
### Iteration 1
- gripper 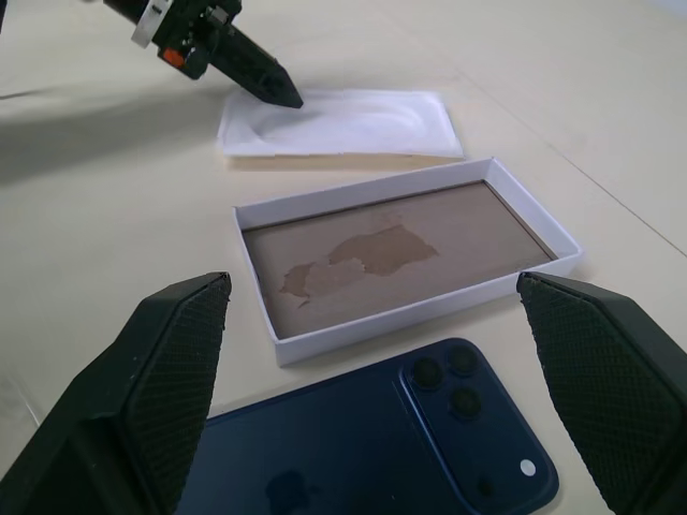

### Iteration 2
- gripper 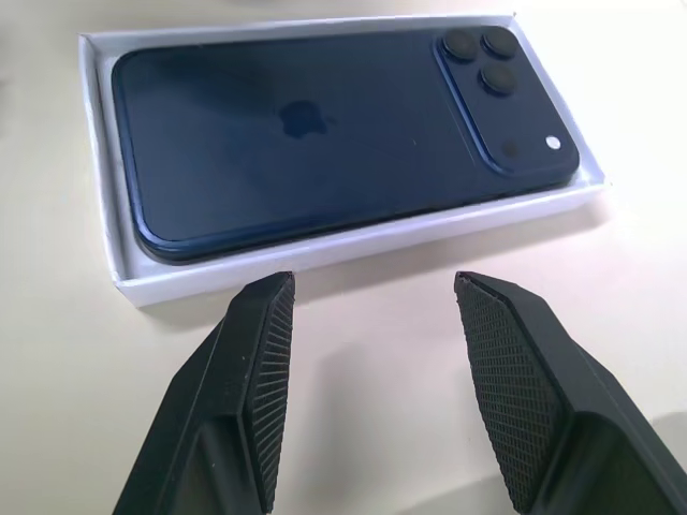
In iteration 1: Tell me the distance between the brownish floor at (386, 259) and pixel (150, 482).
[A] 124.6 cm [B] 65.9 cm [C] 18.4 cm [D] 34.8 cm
C
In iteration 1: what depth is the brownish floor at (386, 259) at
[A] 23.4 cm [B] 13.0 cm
A
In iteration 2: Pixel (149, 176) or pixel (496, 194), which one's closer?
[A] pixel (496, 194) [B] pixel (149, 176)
B
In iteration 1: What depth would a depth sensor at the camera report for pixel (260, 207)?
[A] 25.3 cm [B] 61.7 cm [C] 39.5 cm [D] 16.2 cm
A
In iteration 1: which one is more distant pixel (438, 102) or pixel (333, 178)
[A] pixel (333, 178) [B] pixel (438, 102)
B
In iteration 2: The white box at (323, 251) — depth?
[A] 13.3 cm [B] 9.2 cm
A
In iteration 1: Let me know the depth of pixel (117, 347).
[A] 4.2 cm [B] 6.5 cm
B
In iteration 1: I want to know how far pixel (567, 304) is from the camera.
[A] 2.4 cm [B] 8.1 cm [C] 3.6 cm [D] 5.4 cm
B
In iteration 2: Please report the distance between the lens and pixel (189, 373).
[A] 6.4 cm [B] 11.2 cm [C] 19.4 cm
A
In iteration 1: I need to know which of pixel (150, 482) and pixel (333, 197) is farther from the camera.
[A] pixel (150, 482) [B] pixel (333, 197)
B
